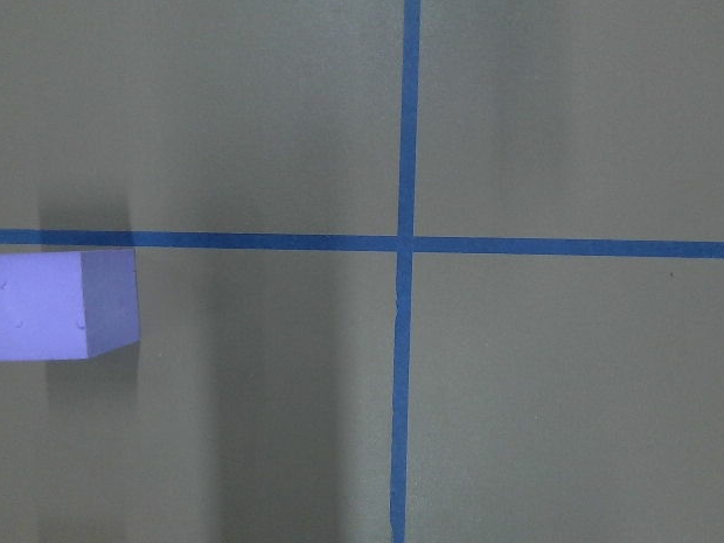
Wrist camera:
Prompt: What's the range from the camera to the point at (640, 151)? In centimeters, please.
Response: Somewhere near 33.0 centimeters.

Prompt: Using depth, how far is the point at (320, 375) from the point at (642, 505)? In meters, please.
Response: They're about 0.223 meters apart.

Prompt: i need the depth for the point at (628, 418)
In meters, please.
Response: 0.340 meters or so.

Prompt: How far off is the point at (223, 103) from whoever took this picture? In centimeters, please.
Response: 34.9 centimeters, roughly.

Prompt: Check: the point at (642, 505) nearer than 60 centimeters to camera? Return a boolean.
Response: true

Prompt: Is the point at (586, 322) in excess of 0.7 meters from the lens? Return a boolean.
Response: false

